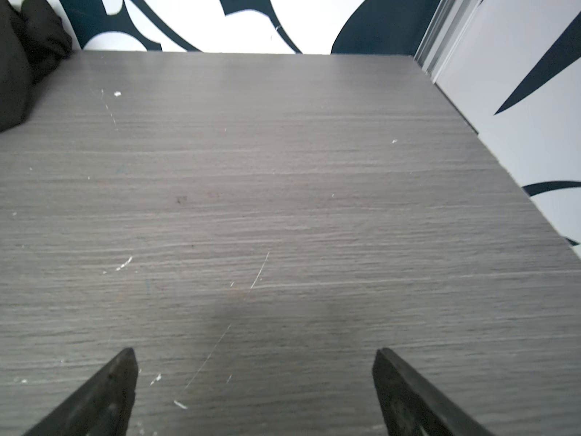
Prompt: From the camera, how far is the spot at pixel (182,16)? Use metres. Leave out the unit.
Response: 0.330

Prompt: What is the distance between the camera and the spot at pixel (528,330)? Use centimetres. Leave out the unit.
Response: 17.4

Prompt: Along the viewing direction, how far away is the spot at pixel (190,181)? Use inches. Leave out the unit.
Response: 8.0

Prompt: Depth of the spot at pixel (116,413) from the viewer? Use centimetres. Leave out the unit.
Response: 7.1

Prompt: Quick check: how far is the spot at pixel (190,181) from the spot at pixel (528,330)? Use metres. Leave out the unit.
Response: 0.256

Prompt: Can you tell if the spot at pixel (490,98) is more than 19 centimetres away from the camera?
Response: Yep.

